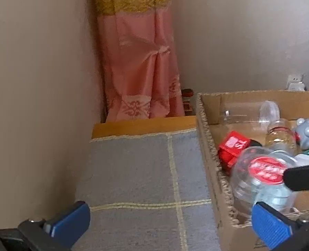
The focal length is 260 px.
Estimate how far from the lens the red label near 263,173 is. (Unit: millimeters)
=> About 233 millimeters
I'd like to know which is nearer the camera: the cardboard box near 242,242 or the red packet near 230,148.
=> The cardboard box
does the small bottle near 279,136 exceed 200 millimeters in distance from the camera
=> Yes
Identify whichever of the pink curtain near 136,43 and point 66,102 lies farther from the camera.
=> The pink curtain near 136,43
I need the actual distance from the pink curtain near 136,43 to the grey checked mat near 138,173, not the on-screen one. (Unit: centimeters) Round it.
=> About 46 centimeters
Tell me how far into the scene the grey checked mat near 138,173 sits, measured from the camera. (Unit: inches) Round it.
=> About 14 inches
